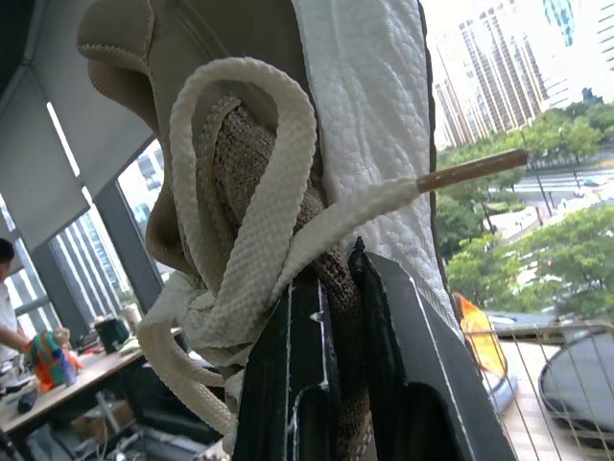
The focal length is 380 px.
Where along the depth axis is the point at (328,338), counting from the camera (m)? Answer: 0.066 m
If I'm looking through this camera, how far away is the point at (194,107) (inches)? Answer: 3.3 in
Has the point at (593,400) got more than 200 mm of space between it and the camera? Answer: yes
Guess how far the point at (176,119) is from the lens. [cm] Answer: 8.5 cm
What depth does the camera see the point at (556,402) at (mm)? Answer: 399 mm
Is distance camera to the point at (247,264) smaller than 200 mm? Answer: yes
